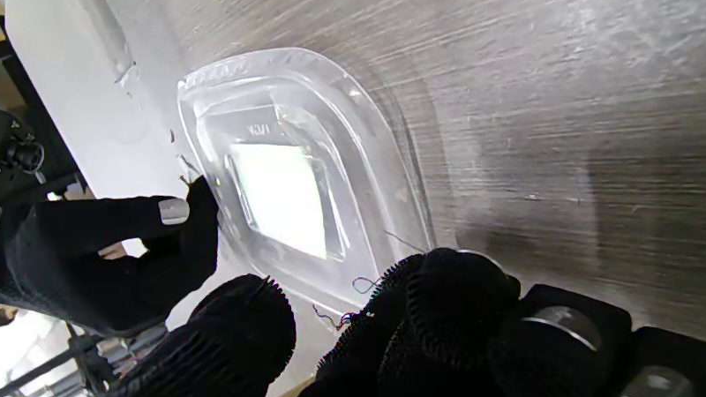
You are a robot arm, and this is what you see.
the pale label at pixel [304, 183] observed depth (m) ... 0.214
closest to lens, pixel [462, 200] or pixel [700, 243] ... pixel [700, 243]
farther object (pixel [340, 178] | pixel [502, 142]) ... pixel [340, 178]
